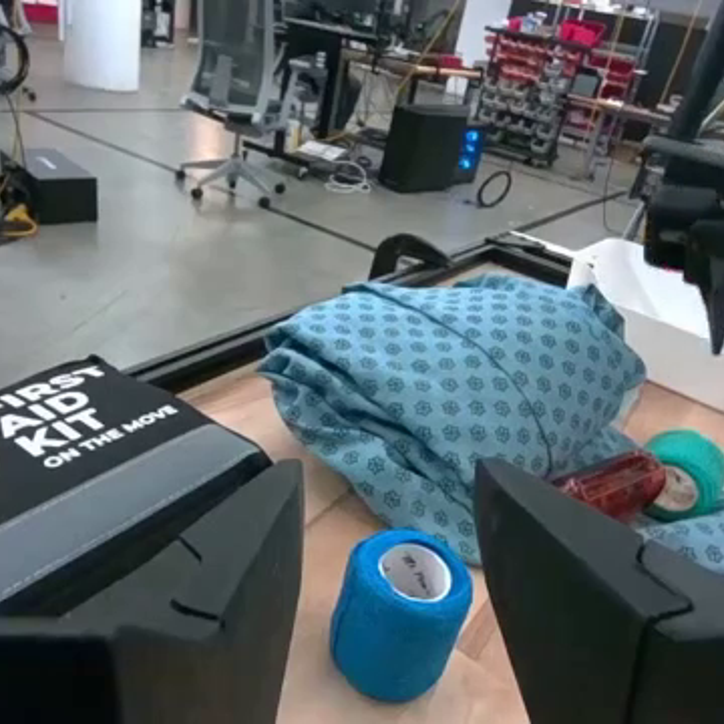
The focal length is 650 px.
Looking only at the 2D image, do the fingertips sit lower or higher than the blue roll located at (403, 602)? Higher.
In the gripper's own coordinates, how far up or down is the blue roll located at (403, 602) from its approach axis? 10.5 cm down.
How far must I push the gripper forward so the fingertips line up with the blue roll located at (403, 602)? About 9.6 cm.
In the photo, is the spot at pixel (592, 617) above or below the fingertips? Below.
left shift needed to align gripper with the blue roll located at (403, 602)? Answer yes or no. No.
